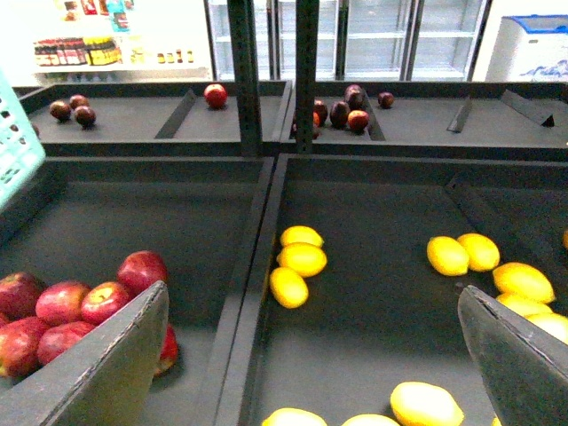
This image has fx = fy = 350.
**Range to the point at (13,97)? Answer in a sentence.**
The camera is separated from the point at (13,97) by 46.1 centimetres.

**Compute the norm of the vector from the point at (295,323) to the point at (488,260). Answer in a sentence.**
Going straight from the point at (295,323) to the point at (488,260) covers 37.1 centimetres.

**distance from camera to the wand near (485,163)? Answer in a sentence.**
No wand in view, so I can't say.

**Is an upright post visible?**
yes

